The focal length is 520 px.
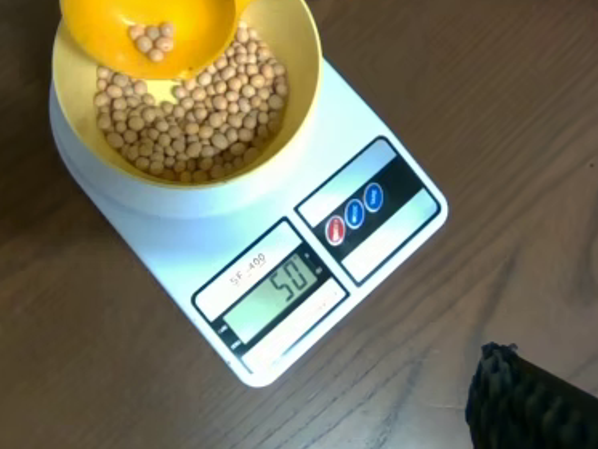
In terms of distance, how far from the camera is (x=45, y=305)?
0.271 metres

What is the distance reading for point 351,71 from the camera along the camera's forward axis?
1.075 feet

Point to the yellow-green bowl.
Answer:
[303, 64]

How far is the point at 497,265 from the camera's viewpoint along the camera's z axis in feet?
1.061

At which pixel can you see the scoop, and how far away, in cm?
[148, 0], 19.2 cm

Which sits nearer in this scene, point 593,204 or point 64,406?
point 64,406

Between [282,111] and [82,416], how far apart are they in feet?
0.624

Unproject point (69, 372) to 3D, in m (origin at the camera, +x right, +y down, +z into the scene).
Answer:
(-0.123, 0.080, 0.268)

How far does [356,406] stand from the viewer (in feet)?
0.966

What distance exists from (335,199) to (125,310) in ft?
0.427

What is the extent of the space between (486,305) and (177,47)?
22.6 centimetres

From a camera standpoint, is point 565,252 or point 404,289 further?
point 565,252

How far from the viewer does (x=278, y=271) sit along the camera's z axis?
0.914ft

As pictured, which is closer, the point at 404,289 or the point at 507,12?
the point at 404,289

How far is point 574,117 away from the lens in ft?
1.146

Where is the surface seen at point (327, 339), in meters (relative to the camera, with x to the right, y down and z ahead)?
(0.015, 0.063, 0.297)

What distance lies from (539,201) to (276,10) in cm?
19.8

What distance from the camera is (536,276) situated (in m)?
0.327

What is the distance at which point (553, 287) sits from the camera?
32.8 centimetres
